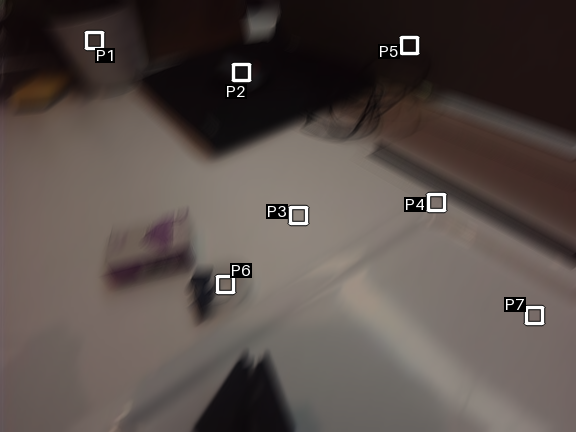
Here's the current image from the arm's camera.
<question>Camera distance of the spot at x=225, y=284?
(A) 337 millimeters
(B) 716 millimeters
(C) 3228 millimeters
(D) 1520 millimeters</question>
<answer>(A)</answer>
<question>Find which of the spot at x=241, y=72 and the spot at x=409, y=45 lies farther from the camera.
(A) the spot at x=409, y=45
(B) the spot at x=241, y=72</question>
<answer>(B)</answer>
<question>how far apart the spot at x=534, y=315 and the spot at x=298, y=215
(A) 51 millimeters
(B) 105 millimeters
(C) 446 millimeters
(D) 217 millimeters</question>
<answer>(D)</answer>
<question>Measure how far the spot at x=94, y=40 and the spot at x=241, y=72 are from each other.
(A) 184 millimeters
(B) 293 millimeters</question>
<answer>(B)</answer>
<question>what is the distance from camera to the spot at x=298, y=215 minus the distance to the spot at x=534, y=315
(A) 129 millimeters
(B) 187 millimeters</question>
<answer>(A)</answer>
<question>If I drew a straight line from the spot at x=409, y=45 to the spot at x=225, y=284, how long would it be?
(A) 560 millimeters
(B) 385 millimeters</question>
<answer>(B)</answer>
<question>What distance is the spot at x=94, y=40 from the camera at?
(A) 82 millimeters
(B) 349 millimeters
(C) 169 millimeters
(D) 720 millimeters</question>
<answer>(D)</answer>
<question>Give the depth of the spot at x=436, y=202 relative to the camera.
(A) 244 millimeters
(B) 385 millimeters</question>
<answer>(B)</answer>
